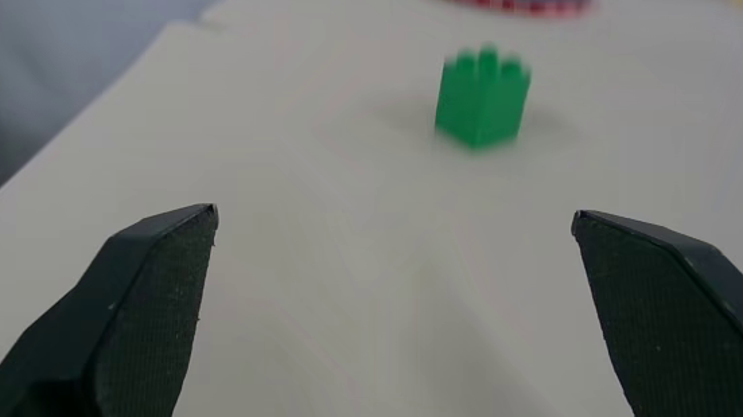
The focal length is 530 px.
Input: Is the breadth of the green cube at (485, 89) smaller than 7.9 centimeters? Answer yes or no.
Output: yes
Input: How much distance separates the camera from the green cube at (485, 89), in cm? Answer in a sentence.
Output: The camera sees the green cube at (485, 89) at a depth of 24.0 centimeters.
